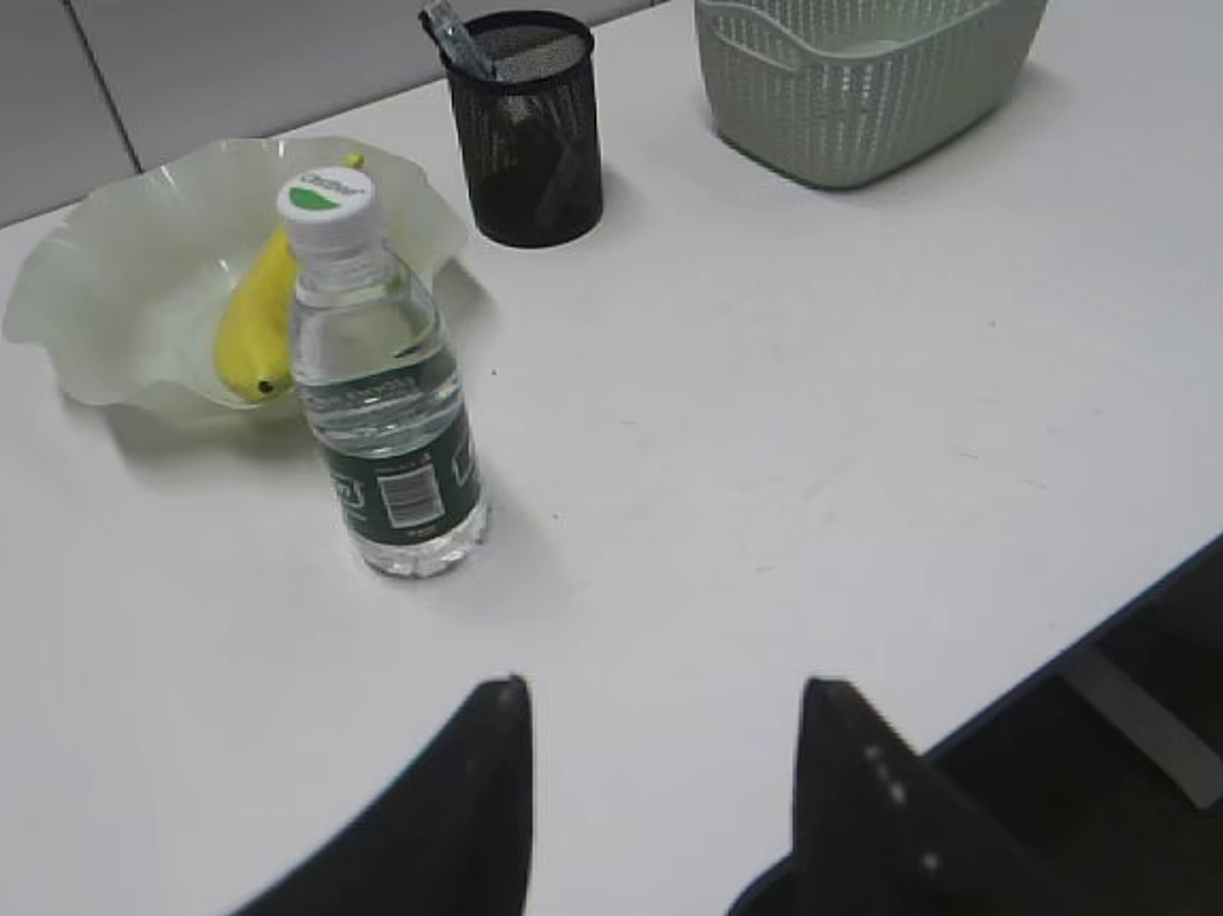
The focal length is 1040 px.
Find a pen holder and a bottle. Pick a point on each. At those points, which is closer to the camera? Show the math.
Pen holder: pixel (523, 128), depth ≈ 54.9 cm
Bottle: pixel (384, 384), depth ≈ 35.7 cm
Compare the depths: 35.7 < 54.9
Closer: bottle
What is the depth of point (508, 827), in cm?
10.2
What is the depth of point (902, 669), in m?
0.40
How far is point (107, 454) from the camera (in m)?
0.50
